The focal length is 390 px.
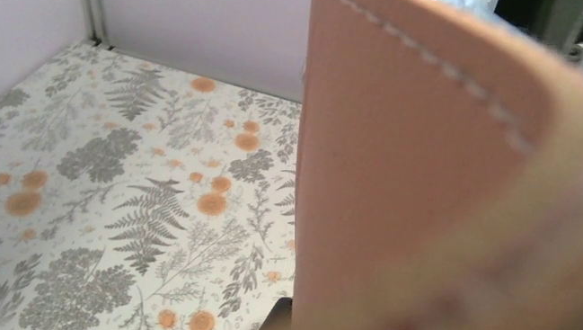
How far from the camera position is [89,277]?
1.502 feet

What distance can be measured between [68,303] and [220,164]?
28.0 cm

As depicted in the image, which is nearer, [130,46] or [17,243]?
[17,243]

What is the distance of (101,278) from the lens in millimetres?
459

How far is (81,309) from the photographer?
0.43 metres

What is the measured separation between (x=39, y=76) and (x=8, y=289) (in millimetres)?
408

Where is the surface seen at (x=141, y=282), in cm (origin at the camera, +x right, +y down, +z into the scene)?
(-17.8, 14.0, 46.4)

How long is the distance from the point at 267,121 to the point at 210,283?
0.33m

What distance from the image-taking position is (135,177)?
0.57m

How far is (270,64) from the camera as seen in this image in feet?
2.69

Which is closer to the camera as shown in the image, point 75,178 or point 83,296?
point 83,296

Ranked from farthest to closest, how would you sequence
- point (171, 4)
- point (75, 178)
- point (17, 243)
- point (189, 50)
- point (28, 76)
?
point (189, 50)
point (171, 4)
point (28, 76)
point (75, 178)
point (17, 243)

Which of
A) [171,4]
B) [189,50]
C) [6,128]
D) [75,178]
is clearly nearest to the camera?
[75,178]

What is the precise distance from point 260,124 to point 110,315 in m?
0.39

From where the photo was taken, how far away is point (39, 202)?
51.7 cm

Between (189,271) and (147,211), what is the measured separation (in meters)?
0.11

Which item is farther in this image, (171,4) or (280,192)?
(171,4)

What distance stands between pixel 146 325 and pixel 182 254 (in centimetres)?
9.6

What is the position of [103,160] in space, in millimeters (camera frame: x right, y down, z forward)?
(-277, -6, 585)

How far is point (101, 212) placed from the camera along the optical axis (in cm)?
52.2

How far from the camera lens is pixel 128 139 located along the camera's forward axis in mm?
623

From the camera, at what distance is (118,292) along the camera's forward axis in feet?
1.48

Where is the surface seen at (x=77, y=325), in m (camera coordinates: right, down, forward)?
(-0.230, 0.173, 0.418)
